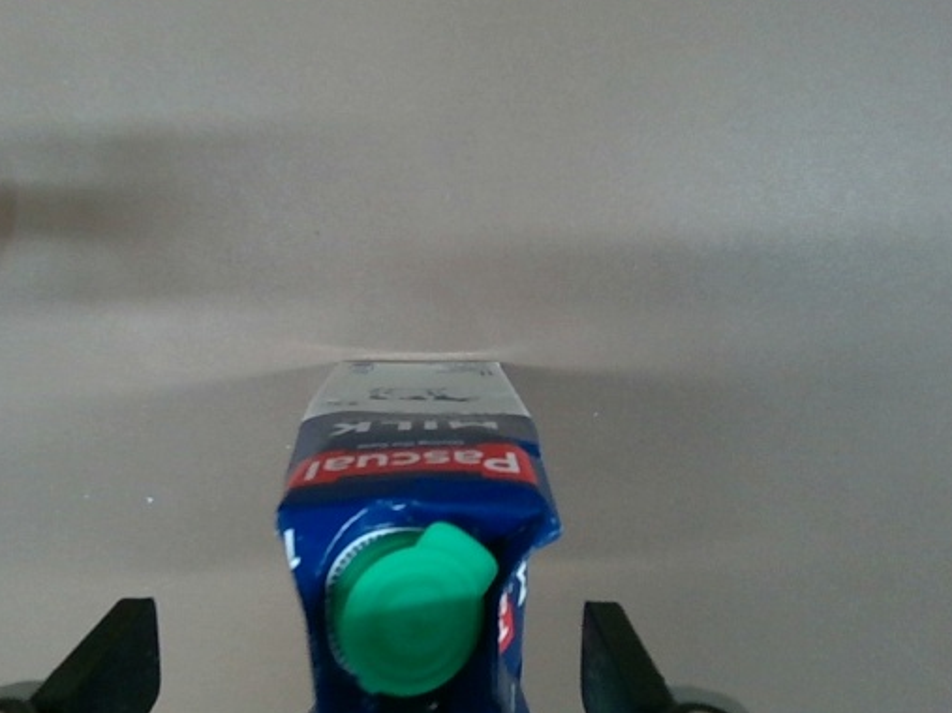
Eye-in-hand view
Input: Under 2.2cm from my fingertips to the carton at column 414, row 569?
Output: Nope.
